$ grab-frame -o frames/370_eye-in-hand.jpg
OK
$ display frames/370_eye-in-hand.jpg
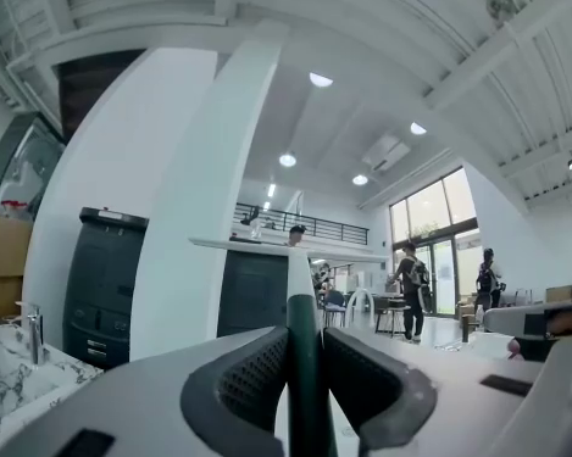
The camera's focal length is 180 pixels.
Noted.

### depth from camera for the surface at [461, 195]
roughly 3.81 m

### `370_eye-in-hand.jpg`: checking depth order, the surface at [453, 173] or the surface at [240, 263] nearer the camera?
the surface at [240, 263]

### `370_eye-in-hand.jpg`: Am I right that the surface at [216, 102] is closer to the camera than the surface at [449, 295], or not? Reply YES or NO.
YES

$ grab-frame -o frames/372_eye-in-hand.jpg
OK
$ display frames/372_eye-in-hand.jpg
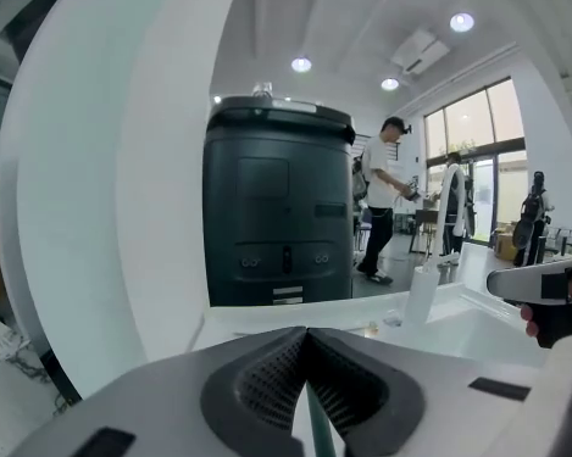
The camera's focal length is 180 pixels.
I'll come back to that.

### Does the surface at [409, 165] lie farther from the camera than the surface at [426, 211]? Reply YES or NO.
YES

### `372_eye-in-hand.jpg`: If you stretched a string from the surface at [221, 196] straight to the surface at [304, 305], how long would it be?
roughly 0.38 m

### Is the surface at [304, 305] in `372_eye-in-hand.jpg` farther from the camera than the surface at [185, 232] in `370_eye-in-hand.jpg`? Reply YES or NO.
NO

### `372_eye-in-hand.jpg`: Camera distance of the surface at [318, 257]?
roughly 0.59 m

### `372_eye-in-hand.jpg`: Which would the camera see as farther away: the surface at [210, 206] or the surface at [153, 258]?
the surface at [210, 206]

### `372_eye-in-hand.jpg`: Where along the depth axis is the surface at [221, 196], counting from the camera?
roughly 0.53 m

